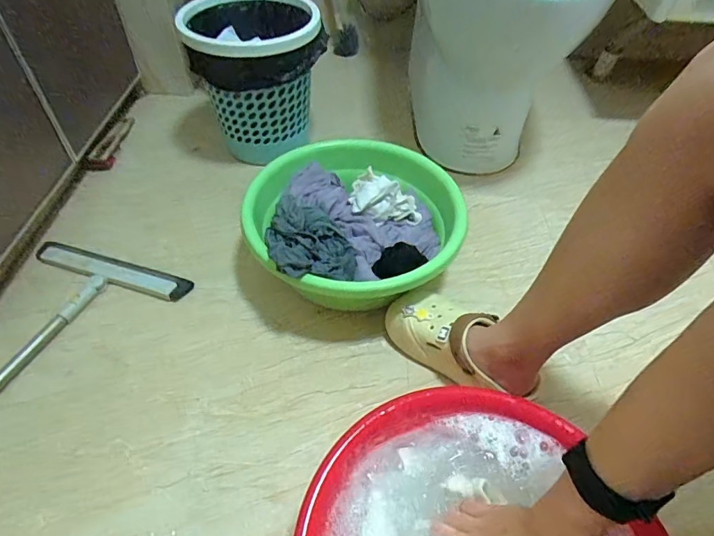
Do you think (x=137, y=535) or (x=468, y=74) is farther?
(x=468, y=74)

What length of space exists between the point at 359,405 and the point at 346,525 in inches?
8.15

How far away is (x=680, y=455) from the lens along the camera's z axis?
293mm

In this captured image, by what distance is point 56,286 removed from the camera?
752mm

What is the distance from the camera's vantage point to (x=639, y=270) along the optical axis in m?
0.444

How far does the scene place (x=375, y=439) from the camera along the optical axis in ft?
1.639

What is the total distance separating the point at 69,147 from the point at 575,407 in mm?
1012

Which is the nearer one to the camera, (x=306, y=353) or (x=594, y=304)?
(x=594, y=304)

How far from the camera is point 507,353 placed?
0.571 meters

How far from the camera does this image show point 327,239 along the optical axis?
67.8 centimetres

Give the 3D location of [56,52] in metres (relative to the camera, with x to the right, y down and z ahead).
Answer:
(-0.638, -0.456, 0.958)

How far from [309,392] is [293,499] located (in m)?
0.149

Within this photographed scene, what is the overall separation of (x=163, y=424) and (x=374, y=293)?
1.150 ft

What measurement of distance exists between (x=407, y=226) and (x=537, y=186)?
39.9cm

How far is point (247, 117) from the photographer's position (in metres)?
0.882

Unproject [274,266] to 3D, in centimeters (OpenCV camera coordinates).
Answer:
(-11.6, -0.1, 61.6)

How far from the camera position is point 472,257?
83.1 centimetres

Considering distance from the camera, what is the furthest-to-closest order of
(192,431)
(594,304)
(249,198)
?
(249,198)
(192,431)
(594,304)

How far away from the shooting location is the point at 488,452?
0.498 m

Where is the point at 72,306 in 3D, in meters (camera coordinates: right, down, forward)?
(-0.462, 0.064, 0.711)

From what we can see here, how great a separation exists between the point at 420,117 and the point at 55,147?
2.390 feet

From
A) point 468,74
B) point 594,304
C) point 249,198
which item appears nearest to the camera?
point 594,304

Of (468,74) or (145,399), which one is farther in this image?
(468,74)
